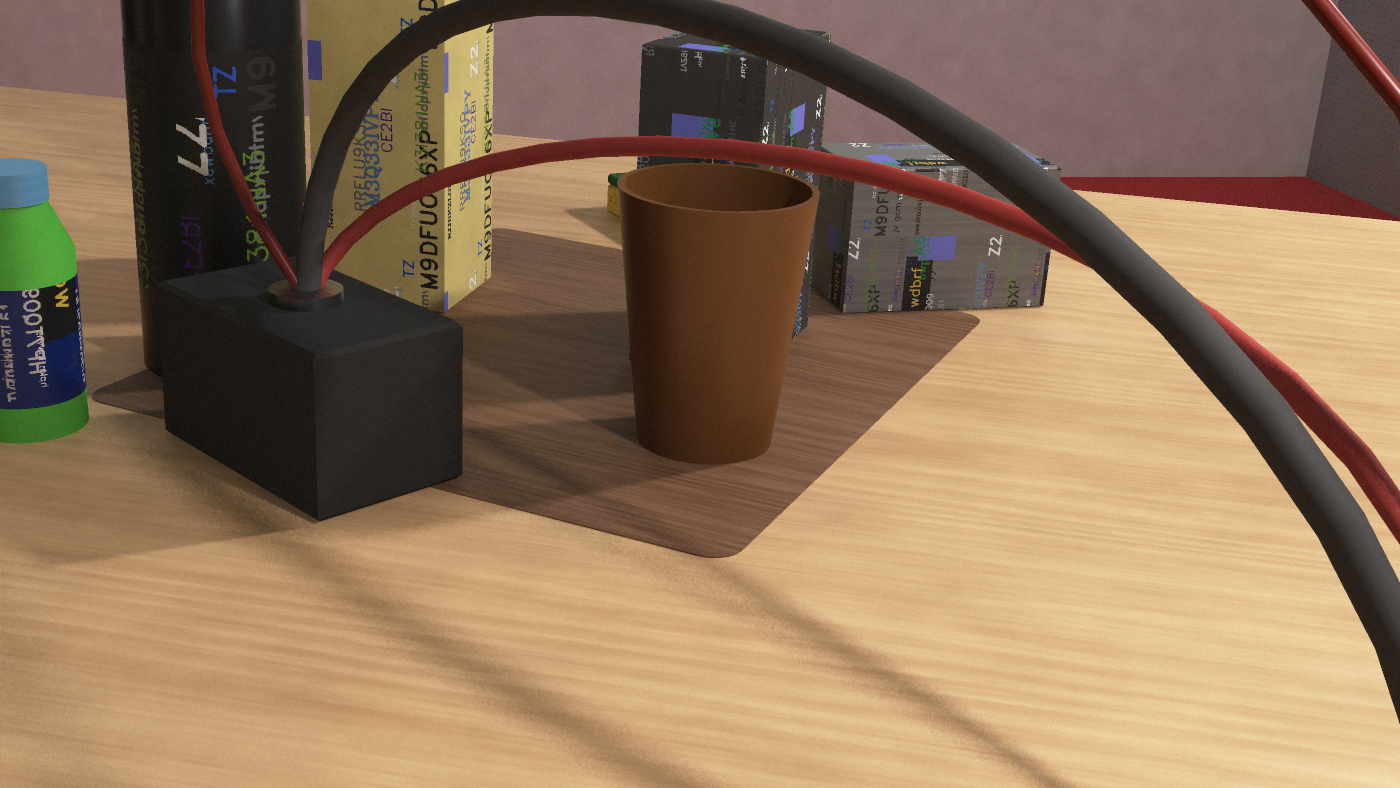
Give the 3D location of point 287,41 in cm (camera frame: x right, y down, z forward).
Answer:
(-17.9, -15.3, 72.7)

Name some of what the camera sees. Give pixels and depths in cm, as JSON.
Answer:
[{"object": "box", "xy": [919, 241], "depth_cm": 90.2}]

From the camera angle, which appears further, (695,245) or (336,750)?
(695,245)

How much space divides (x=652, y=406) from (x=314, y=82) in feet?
0.91

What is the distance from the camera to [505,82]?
154.03 inches

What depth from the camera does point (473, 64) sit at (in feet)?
2.83

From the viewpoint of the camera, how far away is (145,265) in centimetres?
75.0

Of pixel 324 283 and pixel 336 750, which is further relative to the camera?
pixel 324 283

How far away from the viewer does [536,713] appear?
1.696 feet

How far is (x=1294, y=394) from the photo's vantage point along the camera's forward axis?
0.41 metres

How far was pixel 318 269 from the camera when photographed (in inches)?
26.07

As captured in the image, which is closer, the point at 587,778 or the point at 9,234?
the point at 587,778

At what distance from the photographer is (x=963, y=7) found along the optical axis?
161.29 inches

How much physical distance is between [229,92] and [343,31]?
0.13m

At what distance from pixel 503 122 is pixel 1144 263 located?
367.4cm

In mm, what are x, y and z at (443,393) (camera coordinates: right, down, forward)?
(-100, 0, 656)

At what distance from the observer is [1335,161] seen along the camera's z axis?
4350 mm

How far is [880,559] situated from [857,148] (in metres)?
0.36
